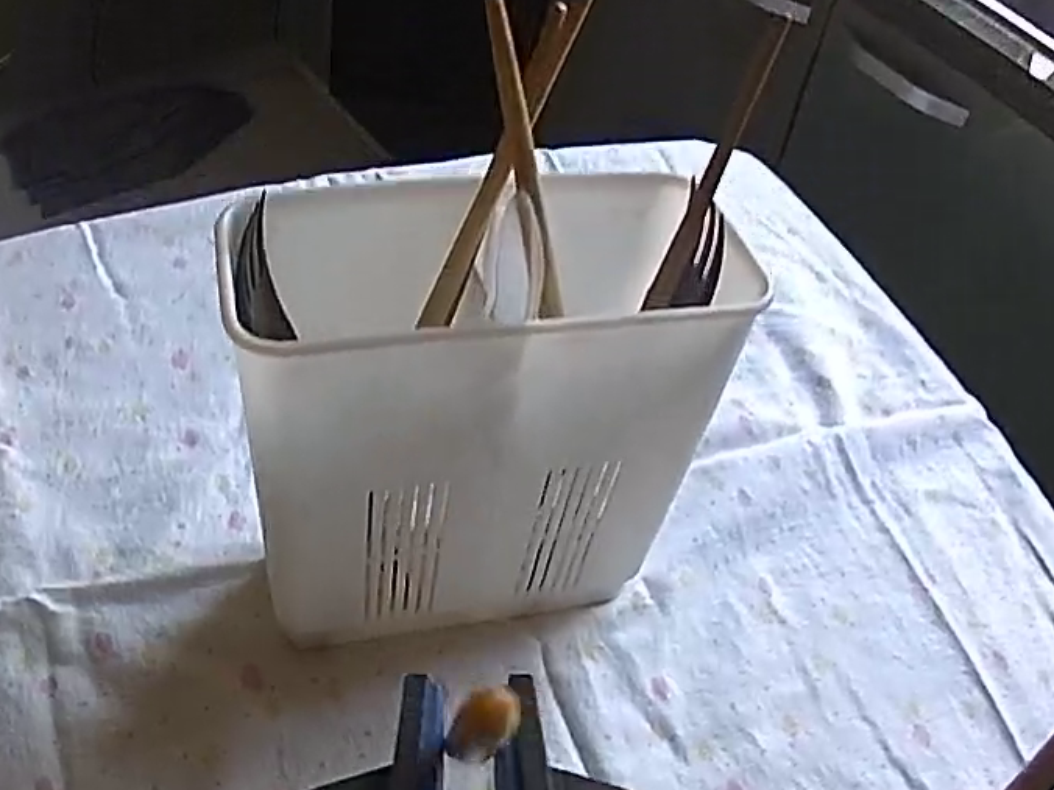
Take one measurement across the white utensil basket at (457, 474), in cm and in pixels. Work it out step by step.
Real size ≈ 13.4 cm
Opposite edges: (247, 425), (736, 354)
Size in pixels = √((736 − 247)² + (425 − 354)²) = 494 px
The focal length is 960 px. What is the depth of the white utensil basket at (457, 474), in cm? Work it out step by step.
Depth = focal length × real size ÷ size in pixels = 960 × 13.4 ÷ 494 = 26.0 cm
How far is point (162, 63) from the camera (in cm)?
181.7
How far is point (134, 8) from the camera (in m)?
1.682
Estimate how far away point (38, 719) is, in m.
0.313
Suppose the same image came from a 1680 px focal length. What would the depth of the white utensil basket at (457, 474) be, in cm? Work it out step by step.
Depth = focal length × real size ÷ size in pixels = 1680 × 13.4 ÷ 494 = 45.6 cm
